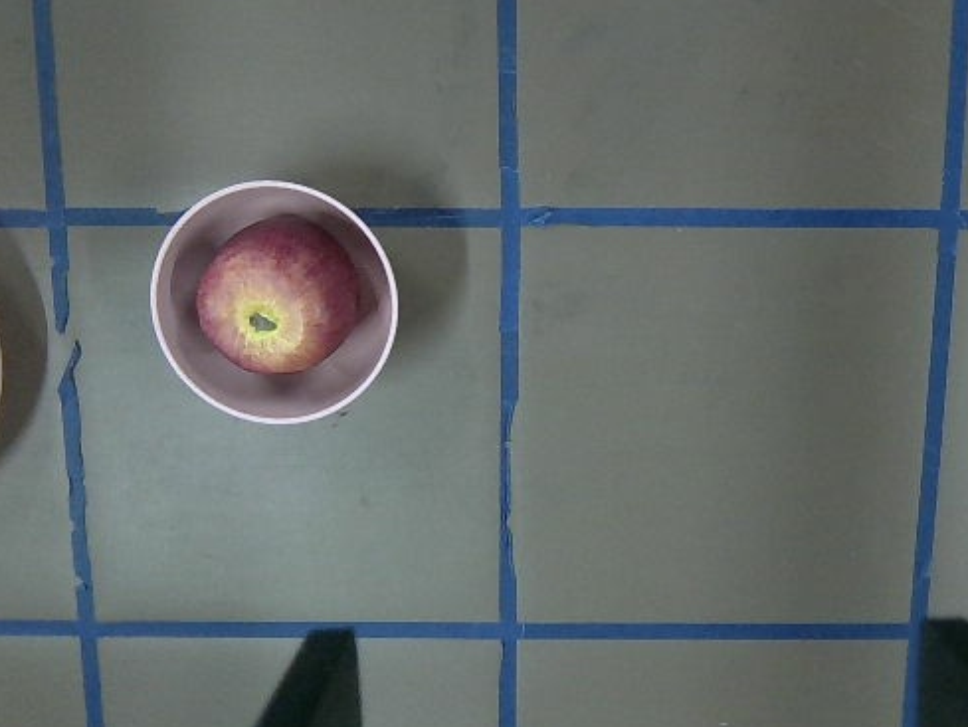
the apple at 276,296, width
I need it in cm.
7.7 centimetres.
What width must the gripper clear to close on the bowl at 264,399? I need it in cm.
12.0 centimetres.
